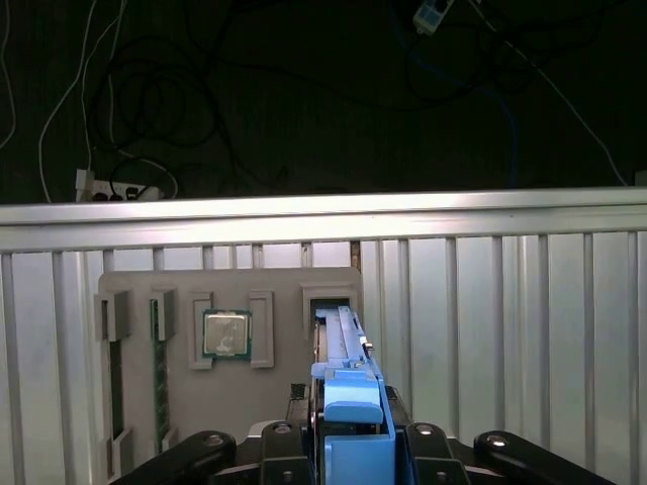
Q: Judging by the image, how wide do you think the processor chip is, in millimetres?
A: 35 millimeters
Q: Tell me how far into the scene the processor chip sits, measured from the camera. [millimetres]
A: 305 millimeters
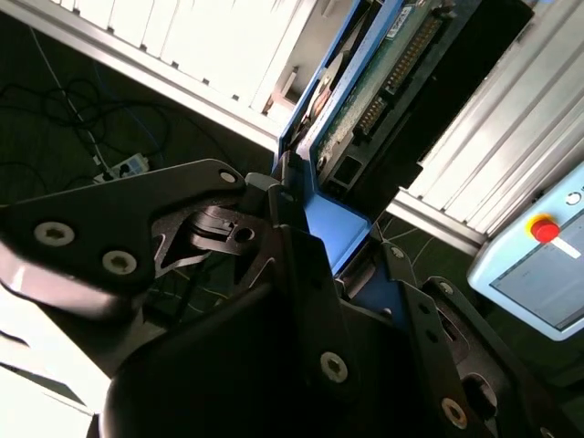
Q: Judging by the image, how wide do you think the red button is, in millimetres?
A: 29 millimeters
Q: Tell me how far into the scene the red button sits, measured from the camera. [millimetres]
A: 452 millimeters
